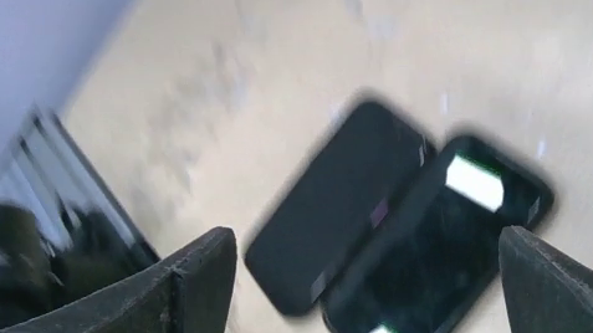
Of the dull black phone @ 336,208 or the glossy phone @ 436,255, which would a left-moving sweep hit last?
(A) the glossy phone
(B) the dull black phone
B
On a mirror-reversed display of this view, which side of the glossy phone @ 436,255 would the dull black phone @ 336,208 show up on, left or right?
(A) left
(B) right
B
